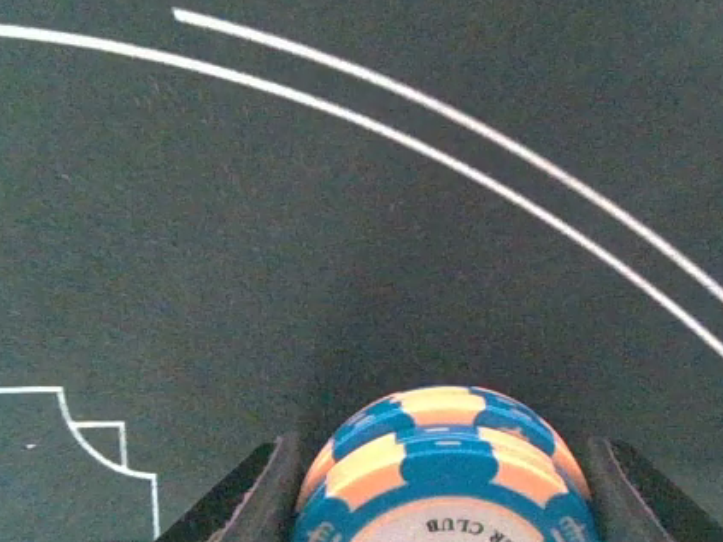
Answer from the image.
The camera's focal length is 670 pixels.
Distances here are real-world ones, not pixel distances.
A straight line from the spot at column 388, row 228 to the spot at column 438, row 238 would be 0.3 in long.
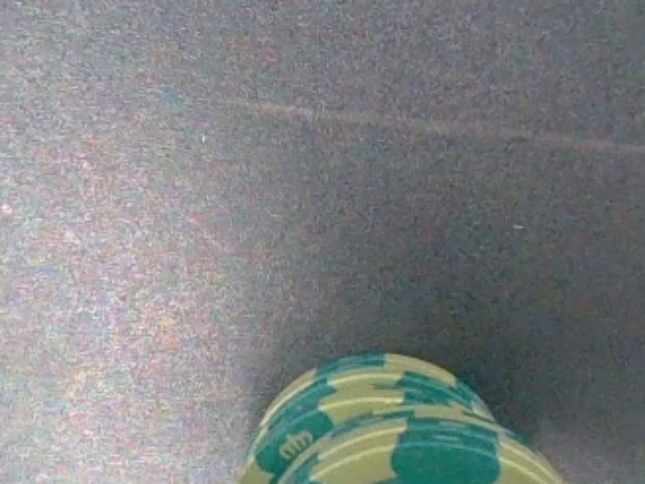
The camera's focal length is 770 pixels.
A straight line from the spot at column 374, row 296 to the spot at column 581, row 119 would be 1.5 in long.
